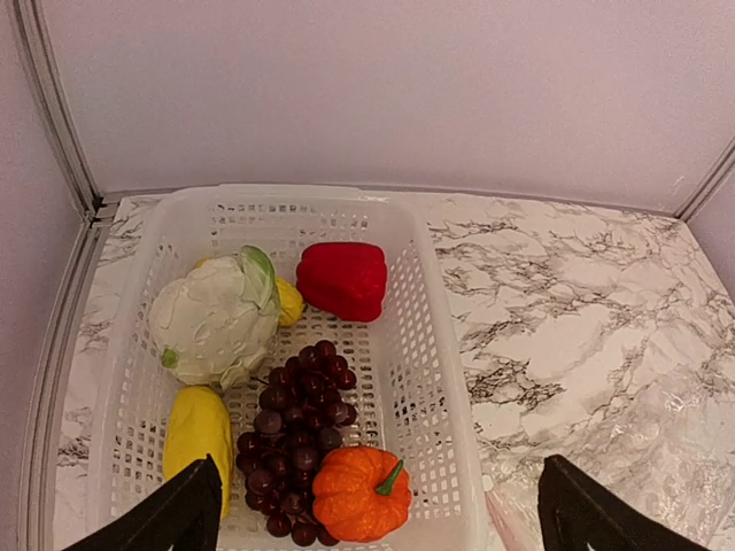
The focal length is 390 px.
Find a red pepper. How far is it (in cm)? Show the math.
Pixel: (342, 279)
Edges: (296, 282), (386, 282)
Apparent size = 386 − 296 = 90 px
Actual size ≈ 8.9 cm
Depth = focal length × actual size ÷ apparent size = 390 × 8.9 ÷ 90 = 38.6 cm
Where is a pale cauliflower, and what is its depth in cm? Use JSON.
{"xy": [214, 318], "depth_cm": 27.6}
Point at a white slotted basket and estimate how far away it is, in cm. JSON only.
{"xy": [442, 379], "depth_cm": 28.3}
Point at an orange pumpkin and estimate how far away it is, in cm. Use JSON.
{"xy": [360, 494], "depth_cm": 24.6}
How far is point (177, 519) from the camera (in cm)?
6.9
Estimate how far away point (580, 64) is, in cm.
43.1
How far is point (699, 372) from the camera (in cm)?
45.1
